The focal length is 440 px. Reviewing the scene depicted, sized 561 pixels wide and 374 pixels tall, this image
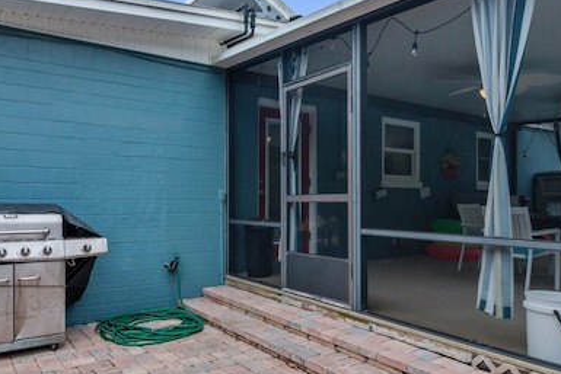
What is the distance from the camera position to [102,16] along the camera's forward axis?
3955mm

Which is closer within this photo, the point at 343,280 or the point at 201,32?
the point at 343,280

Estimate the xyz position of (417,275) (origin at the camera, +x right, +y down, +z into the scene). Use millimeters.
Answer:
(1641, 1100, 5535)

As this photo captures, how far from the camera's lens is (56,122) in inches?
154

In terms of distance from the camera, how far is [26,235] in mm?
3141

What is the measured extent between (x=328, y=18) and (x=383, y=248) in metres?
4.32

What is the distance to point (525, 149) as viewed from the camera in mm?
9819

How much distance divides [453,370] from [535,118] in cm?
766

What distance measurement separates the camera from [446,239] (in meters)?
3.12

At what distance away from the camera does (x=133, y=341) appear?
3.52 meters

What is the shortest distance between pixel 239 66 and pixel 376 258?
12.2ft

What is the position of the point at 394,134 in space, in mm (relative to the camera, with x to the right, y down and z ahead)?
(1760, -804, 7359)

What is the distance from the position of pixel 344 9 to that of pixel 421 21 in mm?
976

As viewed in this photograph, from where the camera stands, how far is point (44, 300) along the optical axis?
3223 mm

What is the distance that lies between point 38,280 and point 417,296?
11.2 ft

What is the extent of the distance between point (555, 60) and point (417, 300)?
10.8ft

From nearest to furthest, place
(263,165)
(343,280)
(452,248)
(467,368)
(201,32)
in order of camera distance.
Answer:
(467,368), (343,280), (201,32), (263,165), (452,248)

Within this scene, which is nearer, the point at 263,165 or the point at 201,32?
the point at 201,32

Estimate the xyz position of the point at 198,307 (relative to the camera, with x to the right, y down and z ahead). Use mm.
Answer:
(-839, 1240, 4349)

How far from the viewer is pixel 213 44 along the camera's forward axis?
497 cm

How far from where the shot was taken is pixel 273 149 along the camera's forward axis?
5.71m

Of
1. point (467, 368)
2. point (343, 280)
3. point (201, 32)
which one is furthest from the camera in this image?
point (201, 32)

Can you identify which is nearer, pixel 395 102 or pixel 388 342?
pixel 388 342
